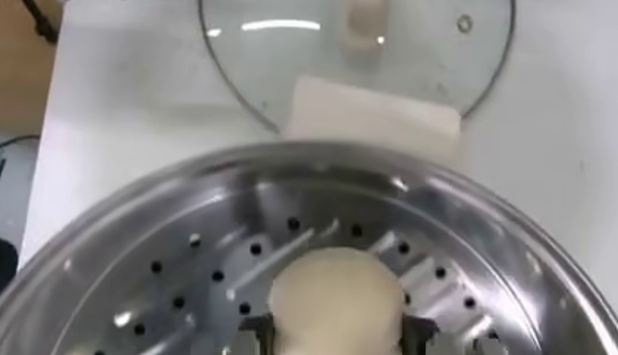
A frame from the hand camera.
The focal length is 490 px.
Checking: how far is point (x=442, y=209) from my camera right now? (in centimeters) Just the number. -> 23.4
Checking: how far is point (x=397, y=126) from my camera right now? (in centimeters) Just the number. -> 22.4
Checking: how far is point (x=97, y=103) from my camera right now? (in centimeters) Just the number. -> 42.2
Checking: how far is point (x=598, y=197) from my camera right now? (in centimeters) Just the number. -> 41.7
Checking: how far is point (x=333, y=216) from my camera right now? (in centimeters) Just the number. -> 27.0
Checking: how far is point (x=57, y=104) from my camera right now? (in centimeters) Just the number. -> 42.2
